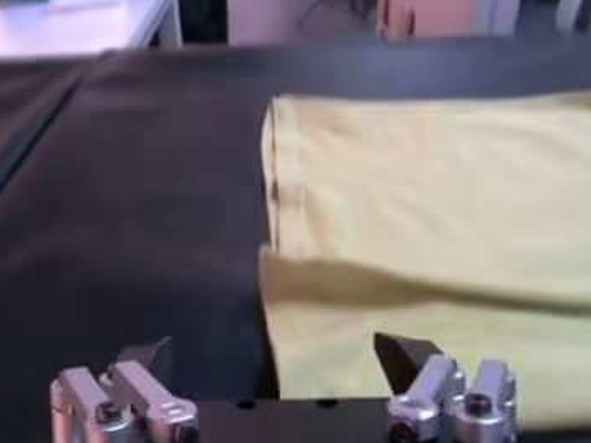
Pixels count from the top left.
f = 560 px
Let me know the depth of the shirt near (525, 223). Answer: ~14.9 inches
Range to pixel (332, 123)? Answer: ~19.5 inches
Checking: how far is pixel (116, 126) from my camera right now? Answer: ~19.7 inches
Which sits in front relative to the camera, pixel (175, 258) or pixel (240, 48)? Answer: pixel (175, 258)
Compare the depth of pixel (539, 190) and pixel (233, 22). Which is farther? Answer: pixel (233, 22)
Find the distance between pixel (332, 123) and pixel (233, 22). Answer: ~122.2 inches
